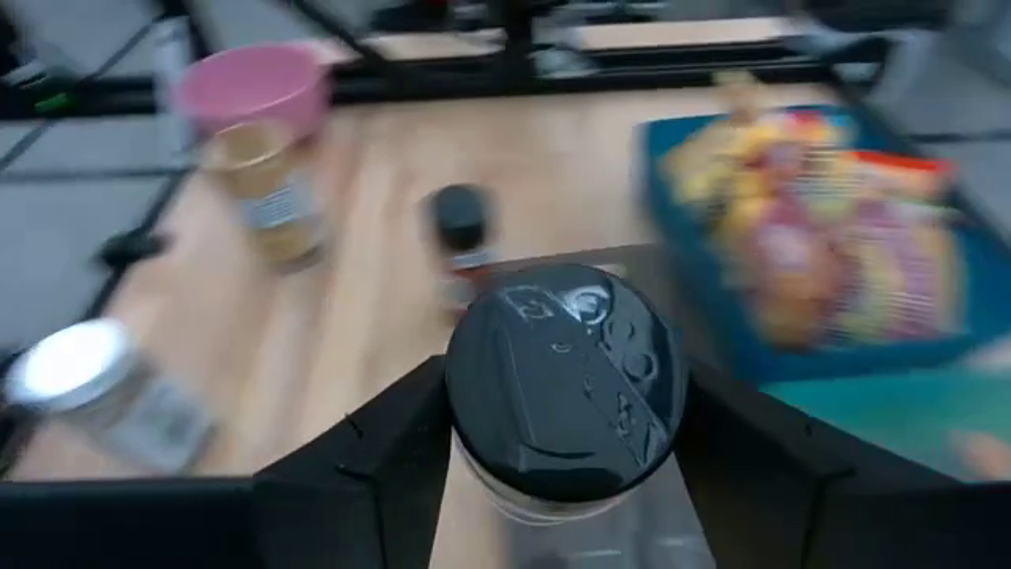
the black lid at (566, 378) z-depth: 3 in
